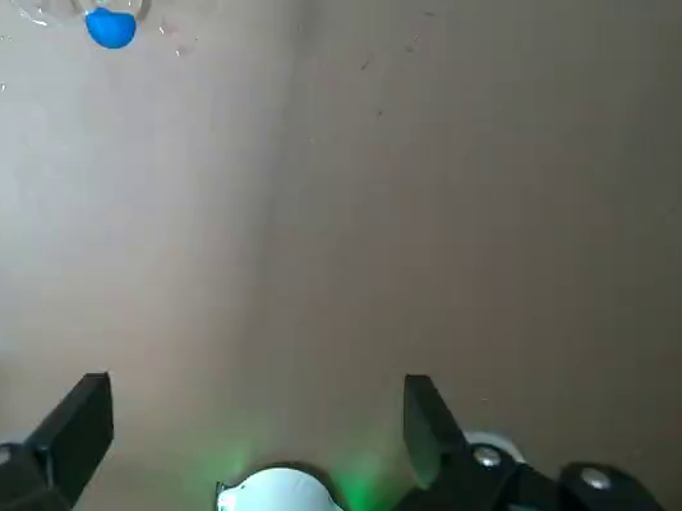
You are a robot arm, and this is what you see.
what in-plane offset gets the end effector aligned with the blue bulb in the wrist cam view left by 0.122m / up by 0.158m
How far in the gripper's pointing direction does the blue bulb lie beyond the fingertips? ~0.225m
